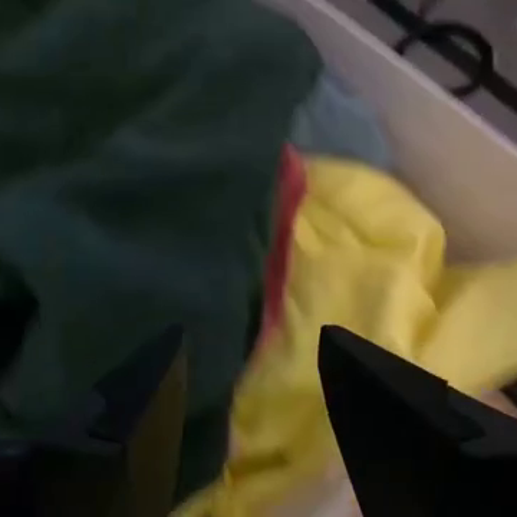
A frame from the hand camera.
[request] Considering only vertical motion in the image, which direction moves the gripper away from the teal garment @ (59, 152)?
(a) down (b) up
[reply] a
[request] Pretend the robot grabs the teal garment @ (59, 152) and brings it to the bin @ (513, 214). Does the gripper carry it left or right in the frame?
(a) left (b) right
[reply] b
